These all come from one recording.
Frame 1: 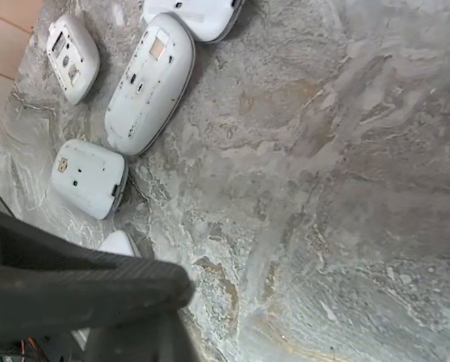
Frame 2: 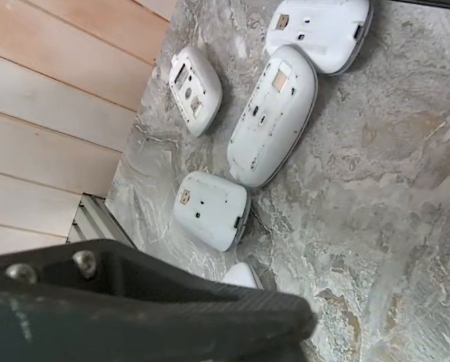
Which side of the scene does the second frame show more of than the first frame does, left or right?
left
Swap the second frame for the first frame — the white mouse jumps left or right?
left
